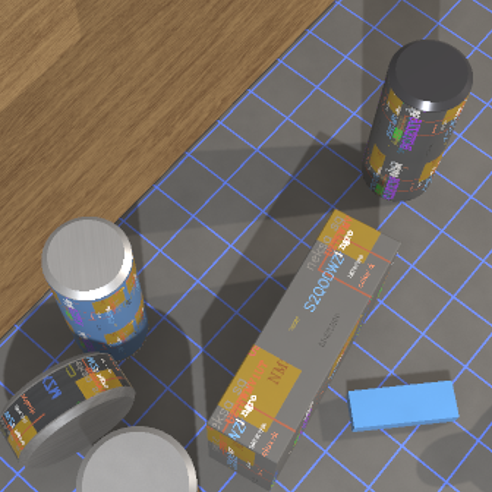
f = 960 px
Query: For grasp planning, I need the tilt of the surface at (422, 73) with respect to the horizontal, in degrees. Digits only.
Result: 0
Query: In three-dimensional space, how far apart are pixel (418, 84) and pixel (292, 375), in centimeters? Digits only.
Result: 20
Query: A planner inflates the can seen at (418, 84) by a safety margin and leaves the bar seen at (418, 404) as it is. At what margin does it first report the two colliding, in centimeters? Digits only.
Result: 14
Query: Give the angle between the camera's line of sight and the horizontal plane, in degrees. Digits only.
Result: 67
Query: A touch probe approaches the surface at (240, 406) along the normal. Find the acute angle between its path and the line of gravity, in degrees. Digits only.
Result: 0
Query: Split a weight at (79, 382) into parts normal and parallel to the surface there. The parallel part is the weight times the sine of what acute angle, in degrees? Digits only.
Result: 21
